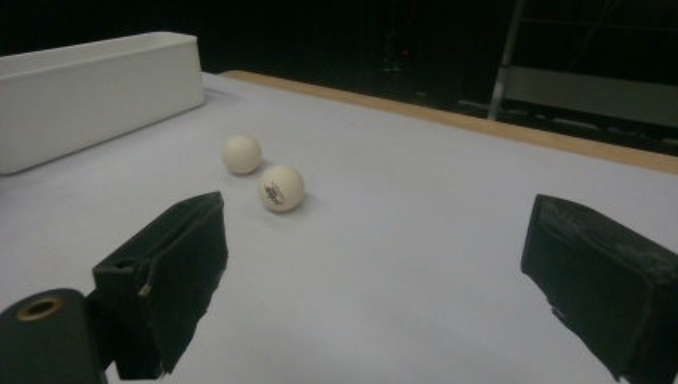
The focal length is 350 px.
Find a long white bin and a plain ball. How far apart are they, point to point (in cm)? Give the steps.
Long white bin: pixel (87, 88), depth: about 38.4 cm
Plain ball: pixel (242, 156), depth: about 33.8 cm
Offset across the image: about 20.3 cm
Depth offset = 38.4 - 33.8 = 4.6 cm
Distance = sqrt(offset across the image^2 + depth offset^2) = sqrt(20.3^2 + 4.6^2) = 20.8 cm
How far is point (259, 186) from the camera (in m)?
0.292
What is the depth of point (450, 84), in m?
2.036
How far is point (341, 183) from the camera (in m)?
0.342
